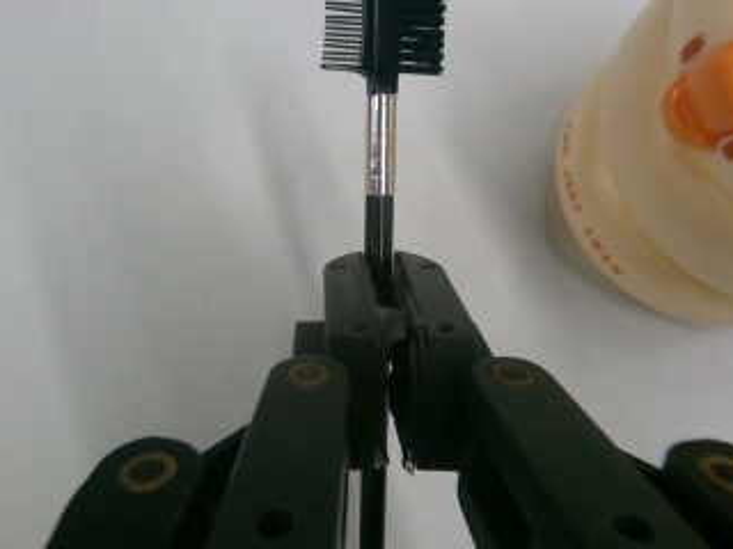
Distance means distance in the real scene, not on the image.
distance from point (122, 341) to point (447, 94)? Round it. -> 15 centimetres
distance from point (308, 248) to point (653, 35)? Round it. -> 12 centimetres
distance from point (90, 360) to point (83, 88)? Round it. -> 11 centimetres
